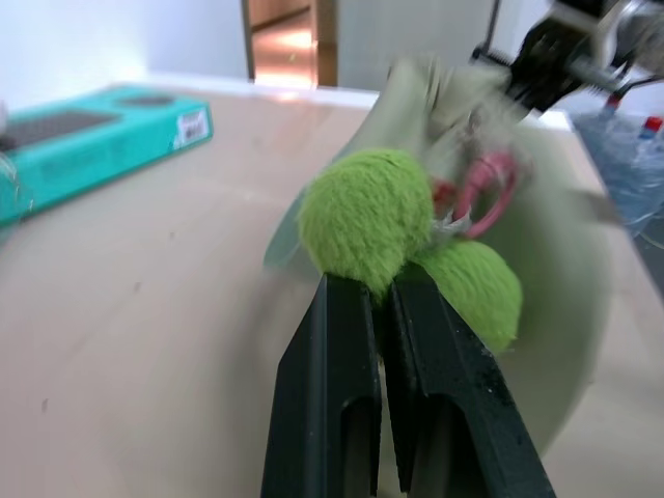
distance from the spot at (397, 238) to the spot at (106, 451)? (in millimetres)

201

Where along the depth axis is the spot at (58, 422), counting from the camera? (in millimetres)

213

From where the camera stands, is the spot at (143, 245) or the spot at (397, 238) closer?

spot at (397, 238)

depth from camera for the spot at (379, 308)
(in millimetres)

79

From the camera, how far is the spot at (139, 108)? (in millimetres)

470

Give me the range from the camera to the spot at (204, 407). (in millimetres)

220

